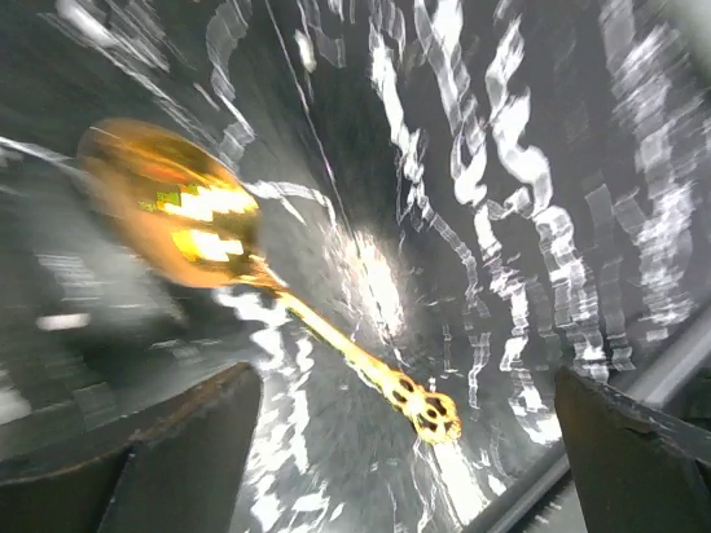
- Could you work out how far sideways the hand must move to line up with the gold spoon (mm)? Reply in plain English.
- Just about 75 mm left.
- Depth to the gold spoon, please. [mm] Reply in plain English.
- The gold spoon sits about 162 mm away.
